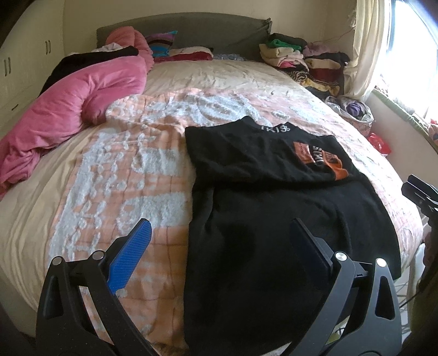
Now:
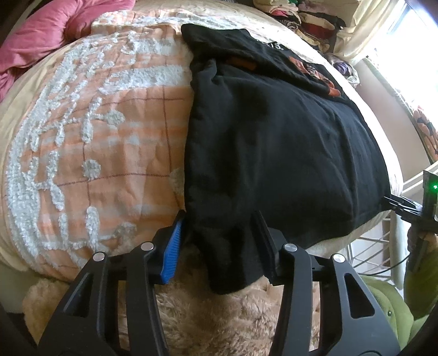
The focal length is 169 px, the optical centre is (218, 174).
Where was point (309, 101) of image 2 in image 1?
[307, 209]
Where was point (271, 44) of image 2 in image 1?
[276, 128]
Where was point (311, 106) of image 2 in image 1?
[307, 217]
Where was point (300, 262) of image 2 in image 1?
on the gripper
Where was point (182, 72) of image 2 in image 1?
[184, 203]
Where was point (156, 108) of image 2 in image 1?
[162, 252]
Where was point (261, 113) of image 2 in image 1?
[246, 255]
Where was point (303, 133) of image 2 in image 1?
[290, 259]
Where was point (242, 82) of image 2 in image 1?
[232, 221]
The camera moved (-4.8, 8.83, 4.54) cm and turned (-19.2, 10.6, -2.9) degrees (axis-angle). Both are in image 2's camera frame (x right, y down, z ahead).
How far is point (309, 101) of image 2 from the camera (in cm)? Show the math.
In image 1: (307, 209)
Lens distortion: too large to triangulate
Depth by eye: about 21.3 cm
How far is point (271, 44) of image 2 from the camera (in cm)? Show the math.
In image 1: (276, 128)
Lens distortion: too large to triangulate
Depth by eye: about 31.7 cm
